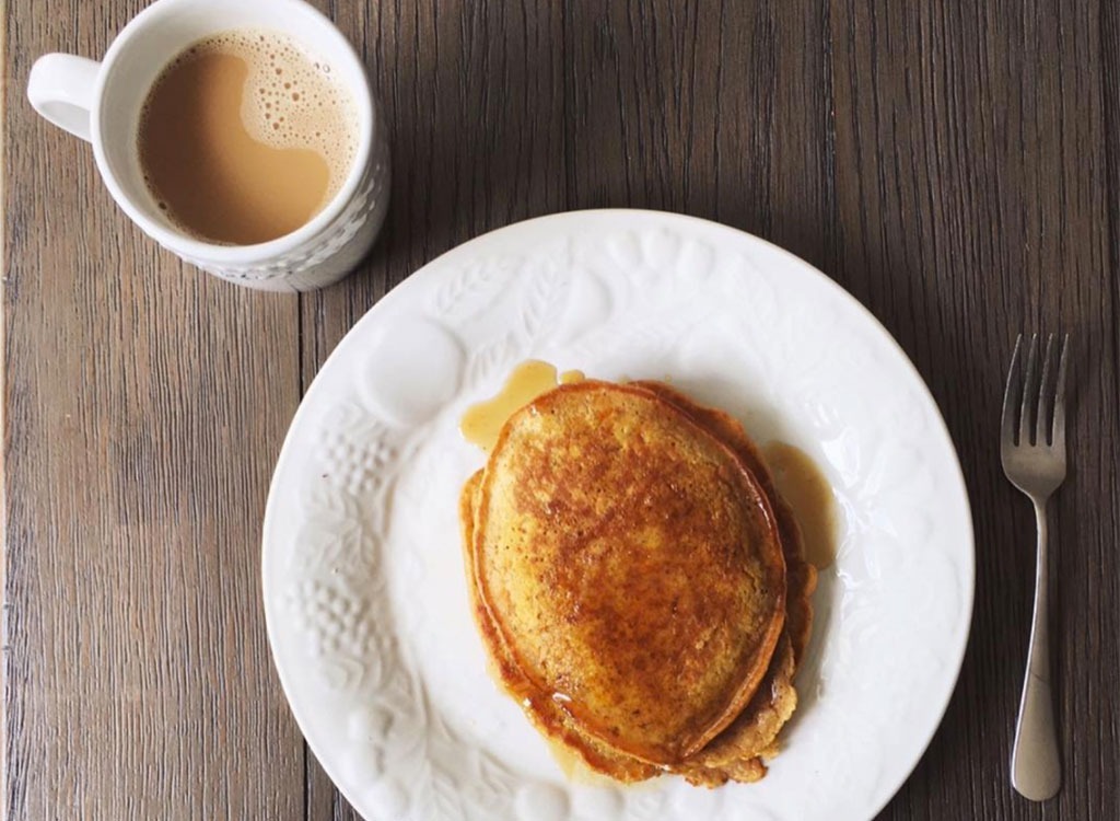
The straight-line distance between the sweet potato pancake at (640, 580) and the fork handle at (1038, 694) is 16.5 cm.
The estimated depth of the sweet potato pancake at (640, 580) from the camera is 57.7 cm.
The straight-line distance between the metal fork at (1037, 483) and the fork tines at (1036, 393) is 3.7 cm.
